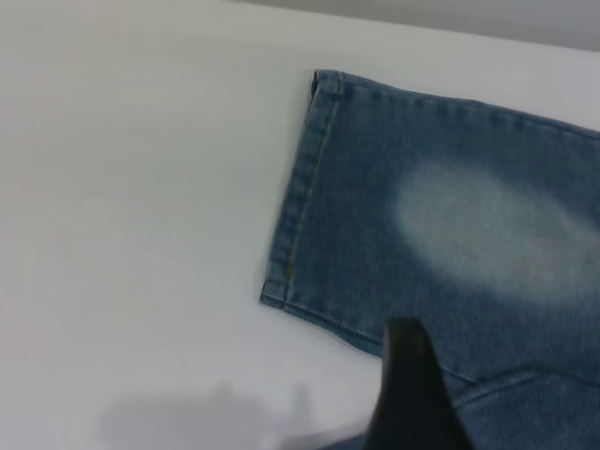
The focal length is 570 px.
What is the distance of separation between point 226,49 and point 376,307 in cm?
23.8

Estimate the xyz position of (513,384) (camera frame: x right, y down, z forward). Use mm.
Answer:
(139, 103, 390)

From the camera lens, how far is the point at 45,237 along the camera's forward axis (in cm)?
38.0

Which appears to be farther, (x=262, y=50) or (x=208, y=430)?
(x=262, y=50)

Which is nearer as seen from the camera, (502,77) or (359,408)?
(359,408)

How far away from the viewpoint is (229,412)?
360mm

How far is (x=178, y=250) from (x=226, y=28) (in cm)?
19.6

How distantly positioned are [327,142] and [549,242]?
186 millimetres

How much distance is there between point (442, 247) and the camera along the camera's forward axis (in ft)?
1.388

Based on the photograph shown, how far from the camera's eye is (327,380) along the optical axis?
0.378 m

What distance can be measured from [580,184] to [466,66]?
0.138 metres

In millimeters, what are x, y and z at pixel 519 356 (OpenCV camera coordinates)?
(148, 87, 401)

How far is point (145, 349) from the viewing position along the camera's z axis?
14.37 inches

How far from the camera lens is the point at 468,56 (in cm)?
50.5

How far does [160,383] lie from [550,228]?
0.309m

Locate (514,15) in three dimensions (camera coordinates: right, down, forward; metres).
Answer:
(0.192, -0.200, 0.536)

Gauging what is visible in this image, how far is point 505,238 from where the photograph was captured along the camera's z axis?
1.432 ft

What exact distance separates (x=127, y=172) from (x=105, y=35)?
12.1cm

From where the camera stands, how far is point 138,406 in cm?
35.2

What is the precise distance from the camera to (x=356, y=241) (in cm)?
41.3
